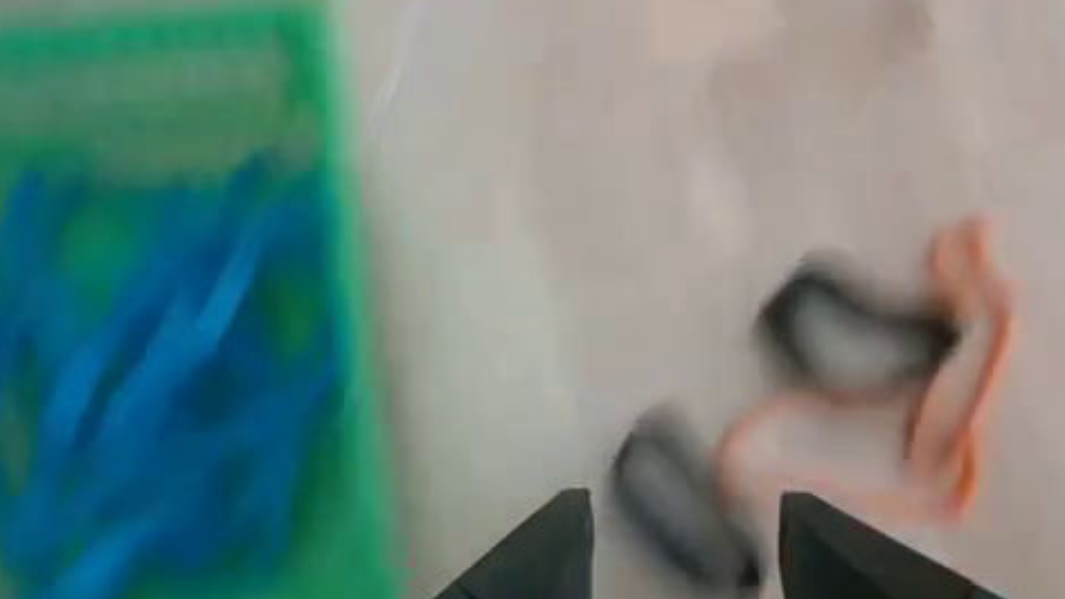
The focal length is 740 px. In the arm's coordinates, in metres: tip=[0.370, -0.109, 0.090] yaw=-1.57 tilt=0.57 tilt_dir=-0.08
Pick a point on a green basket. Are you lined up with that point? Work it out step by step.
Green basket: pixel (147, 95)
Going straight down, the gripper lands at: (637, 537)
Error right in the picture ≈ -0.124 m
Error up in the picture ≈ 0.104 m
Picture right, in the arm's axes = (cos(yaw), sin(yaw)) = (cos(-1.57), sin(-1.57)) = (0.001, -1.000)
Picture up, in the arm's axes = (-sin(yaw), cos(yaw)) = (1.000, 0.001)
Move = error right × picture right + error up × picture up = -0.124 × (0.001, -1.000) + 0.104 × (1.000, 0.001) = (0.104, 0.124) m
Goal = tip + move = (0.370, -0.109) + (0.104, 0.124) = (0.474, 0.015) m
Distance to move = √(0.104² + 0.124²) = 0.162 m
Lined up (within 0.02 m)? 0.162 ≥ 0.02, so no
